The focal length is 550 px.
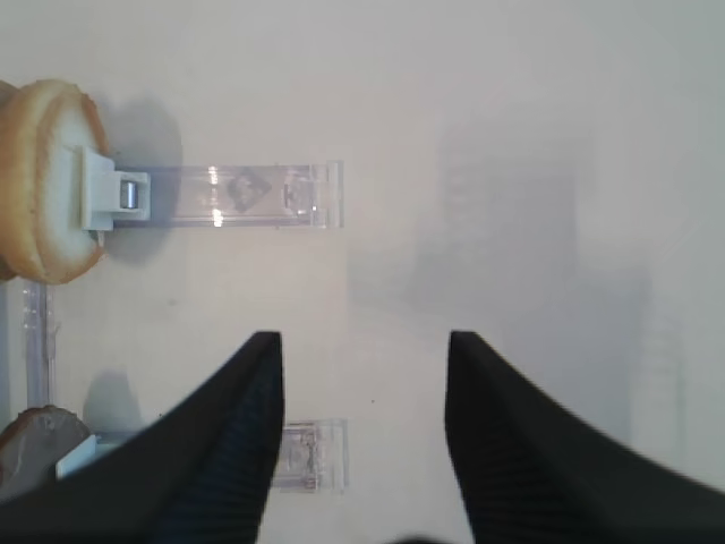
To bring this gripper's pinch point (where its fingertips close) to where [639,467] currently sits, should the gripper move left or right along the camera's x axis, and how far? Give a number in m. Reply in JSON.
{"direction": "right", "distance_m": 0.034}

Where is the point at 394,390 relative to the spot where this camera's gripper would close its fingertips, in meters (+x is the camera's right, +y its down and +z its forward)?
(0.017, 0.053, 0.196)

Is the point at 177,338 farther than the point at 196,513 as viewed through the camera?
Yes

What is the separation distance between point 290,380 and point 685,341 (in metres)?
0.23

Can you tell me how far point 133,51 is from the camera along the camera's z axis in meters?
0.31

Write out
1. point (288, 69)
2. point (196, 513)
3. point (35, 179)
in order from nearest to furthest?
1. point (196, 513)
2. point (35, 179)
3. point (288, 69)

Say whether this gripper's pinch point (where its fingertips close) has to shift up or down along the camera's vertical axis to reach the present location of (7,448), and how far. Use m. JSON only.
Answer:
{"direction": "down", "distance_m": 0.059}

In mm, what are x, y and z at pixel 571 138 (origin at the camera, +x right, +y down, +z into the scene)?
(116, -65, 314)

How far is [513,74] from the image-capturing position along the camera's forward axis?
1.024 feet

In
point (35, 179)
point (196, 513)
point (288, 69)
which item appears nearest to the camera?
point (196, 513)

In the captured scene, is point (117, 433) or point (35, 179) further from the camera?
point (117, 433)

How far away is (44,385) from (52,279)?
0.338 ft

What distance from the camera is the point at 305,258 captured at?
1.033 ft

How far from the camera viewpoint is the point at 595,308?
1.041ft

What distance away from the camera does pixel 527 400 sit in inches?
3.47

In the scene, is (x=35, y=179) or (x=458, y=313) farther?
(x=458, y=313)

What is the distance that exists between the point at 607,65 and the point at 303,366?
0.24 m

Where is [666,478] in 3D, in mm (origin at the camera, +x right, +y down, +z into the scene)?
(36, 27, 66)

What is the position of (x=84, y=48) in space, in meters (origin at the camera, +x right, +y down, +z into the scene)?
(-0.157, -0.115, 0.311)

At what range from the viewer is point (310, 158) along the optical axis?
12.31 inches

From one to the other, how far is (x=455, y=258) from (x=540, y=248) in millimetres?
49

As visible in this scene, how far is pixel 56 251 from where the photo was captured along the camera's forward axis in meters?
0.25

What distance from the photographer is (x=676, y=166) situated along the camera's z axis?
315 mm

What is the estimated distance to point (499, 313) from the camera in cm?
31.7

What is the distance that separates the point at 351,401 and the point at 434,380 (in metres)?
0.05

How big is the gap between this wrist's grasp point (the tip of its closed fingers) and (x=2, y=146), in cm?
18.2

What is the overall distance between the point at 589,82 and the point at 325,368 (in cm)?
22.0
